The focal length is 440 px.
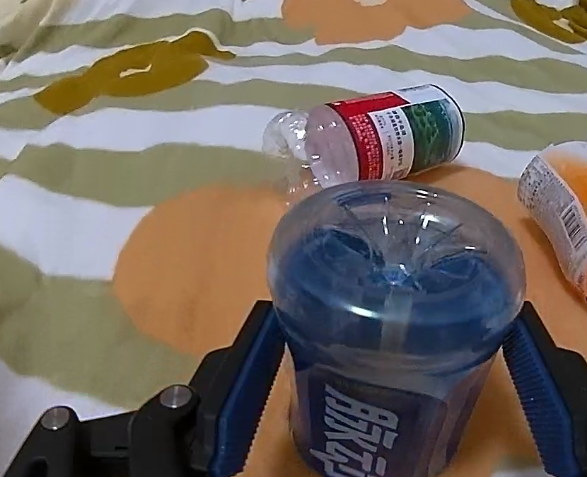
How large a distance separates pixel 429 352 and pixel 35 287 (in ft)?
0.710

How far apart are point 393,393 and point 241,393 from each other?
3.6 cm

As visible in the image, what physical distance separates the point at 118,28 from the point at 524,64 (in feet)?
2.060

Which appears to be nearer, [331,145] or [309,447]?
[309,447]

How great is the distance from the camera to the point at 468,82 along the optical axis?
41.2cm

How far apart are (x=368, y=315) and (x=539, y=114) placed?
36.5 cm

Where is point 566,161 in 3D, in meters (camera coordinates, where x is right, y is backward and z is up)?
(0.140, -0.189, 0.039)

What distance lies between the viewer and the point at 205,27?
59.3cm

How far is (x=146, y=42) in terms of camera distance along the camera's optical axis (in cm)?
59.3

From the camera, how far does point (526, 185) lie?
211mm

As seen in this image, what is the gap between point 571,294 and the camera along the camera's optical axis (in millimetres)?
176

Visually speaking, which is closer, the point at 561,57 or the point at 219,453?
the point at 219,453

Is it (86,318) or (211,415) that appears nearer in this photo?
(211,415)

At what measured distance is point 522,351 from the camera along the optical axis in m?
0.090

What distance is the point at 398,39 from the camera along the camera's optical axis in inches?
19.71

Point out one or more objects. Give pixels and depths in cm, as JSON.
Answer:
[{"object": "red-green labelled cup", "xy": [383, 143], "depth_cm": 24.6}, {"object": "blue cup", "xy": [393, 354], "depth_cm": 9.0}]

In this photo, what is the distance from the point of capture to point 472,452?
0.126m

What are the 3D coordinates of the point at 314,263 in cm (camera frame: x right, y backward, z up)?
(0.5, -10.5, -0.6)
